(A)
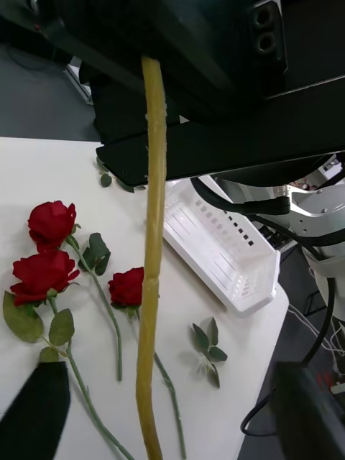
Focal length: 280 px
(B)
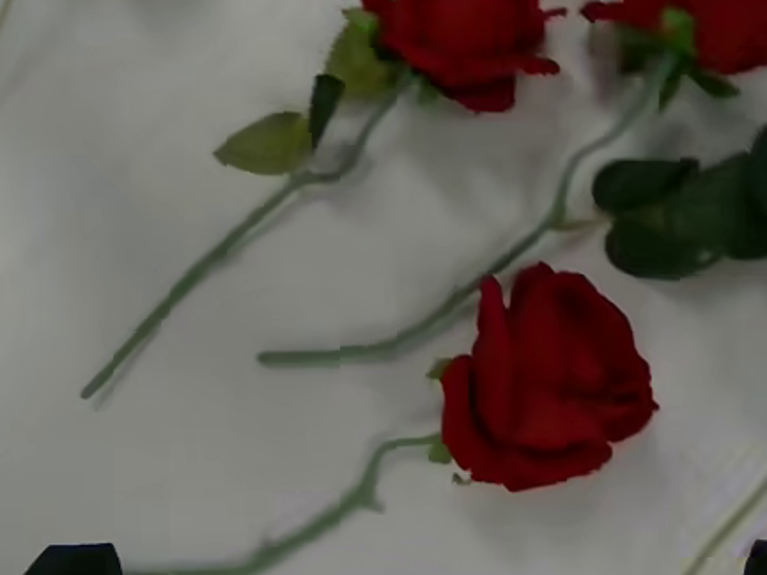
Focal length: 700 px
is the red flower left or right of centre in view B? right
